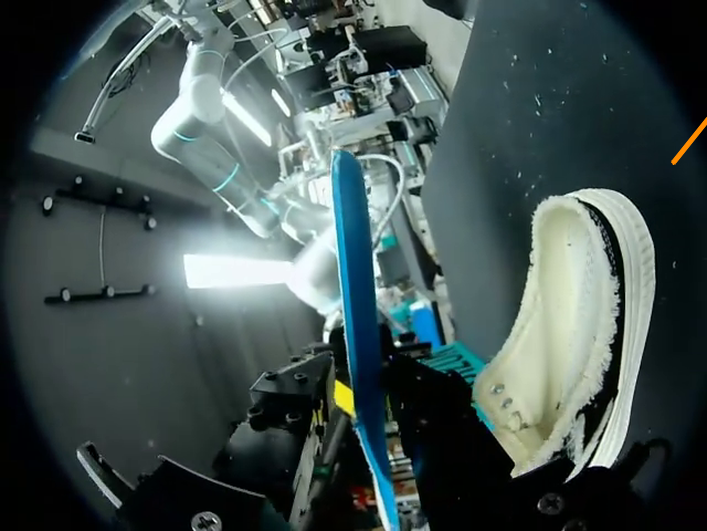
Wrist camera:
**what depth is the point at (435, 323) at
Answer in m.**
1.37 m

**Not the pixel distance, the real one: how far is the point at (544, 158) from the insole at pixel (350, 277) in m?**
0.17 m

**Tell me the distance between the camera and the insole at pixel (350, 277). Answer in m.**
0.08 m

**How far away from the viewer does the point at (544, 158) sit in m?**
0.12 m

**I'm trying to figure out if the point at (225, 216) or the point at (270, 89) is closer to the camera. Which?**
the point at (225, 216)

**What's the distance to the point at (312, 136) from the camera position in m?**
1.62 m

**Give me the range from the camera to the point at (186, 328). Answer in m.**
2.09 m

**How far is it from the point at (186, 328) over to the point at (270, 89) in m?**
5.46 m

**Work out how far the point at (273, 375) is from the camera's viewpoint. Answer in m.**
0.08 m

